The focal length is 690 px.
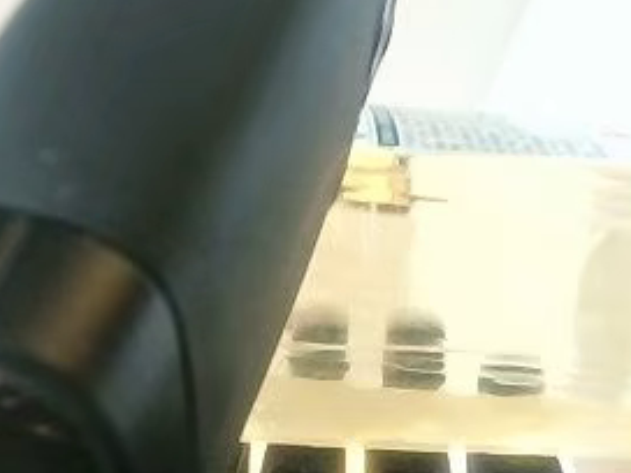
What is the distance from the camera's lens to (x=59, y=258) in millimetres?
51

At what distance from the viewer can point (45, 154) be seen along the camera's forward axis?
53 millimetres

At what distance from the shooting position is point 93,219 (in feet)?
0.170

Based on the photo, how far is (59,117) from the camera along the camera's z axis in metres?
0.055

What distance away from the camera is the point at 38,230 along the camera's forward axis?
2.00 inches

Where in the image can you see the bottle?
(613,300)
